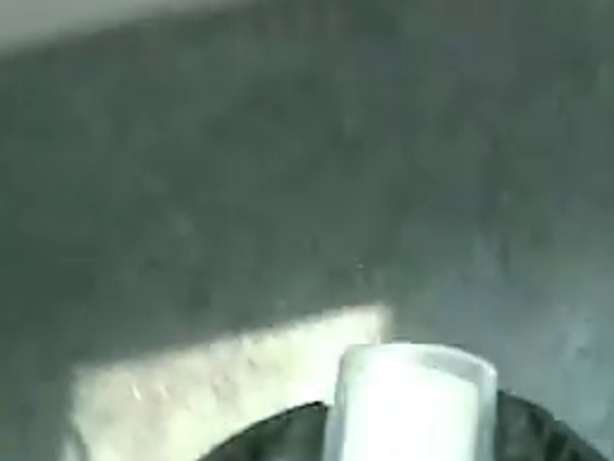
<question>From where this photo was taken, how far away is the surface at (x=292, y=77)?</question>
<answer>0.296 m.</answer>
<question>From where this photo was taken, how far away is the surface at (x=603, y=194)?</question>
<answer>0.264 m.</answer>
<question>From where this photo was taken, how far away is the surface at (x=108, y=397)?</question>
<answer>0.272 m.</answer>
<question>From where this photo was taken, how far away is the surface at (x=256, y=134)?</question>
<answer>0.291 m.</answer>
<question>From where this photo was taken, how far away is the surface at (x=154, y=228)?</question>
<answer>0.287 m.</answer>
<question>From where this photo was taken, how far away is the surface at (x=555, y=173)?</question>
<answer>0.269 m.</answer>
